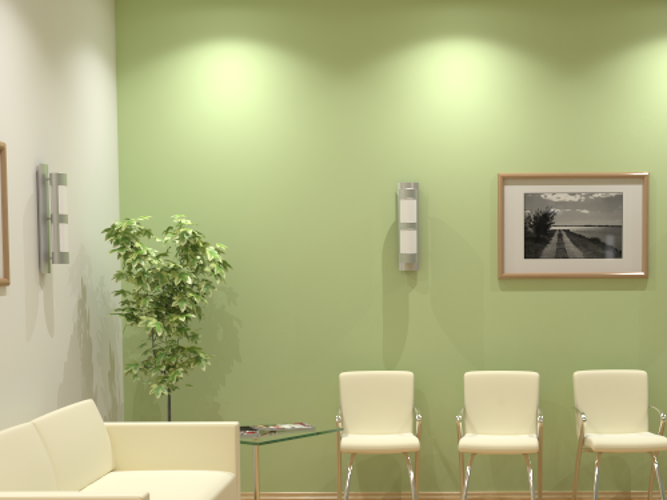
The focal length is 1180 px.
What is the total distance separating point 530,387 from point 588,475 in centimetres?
79

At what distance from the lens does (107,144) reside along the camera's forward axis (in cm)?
781

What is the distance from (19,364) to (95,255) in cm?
148

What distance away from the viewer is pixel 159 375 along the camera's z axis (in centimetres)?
801

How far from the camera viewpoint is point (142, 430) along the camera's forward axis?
6.28 meters

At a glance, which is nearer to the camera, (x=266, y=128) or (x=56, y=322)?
(x=56, y=322)

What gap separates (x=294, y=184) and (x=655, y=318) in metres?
2.56

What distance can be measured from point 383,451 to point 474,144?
2.14 m

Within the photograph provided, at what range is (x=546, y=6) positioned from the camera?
25.7ft

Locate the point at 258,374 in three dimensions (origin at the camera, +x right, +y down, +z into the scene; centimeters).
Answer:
(-50, 83, 796)

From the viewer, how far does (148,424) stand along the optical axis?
20.6 ft

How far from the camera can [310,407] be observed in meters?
7.92

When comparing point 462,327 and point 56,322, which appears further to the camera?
point 462,327

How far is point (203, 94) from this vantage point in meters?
8.02

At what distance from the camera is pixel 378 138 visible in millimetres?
7905

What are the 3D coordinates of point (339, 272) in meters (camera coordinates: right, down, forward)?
(0.04, 0.15, 7.92)

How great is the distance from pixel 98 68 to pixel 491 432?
11.1ft

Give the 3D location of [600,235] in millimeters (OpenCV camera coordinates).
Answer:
(1771, -100, 7761)

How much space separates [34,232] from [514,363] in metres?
3.22

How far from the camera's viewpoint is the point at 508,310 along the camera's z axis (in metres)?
7.81
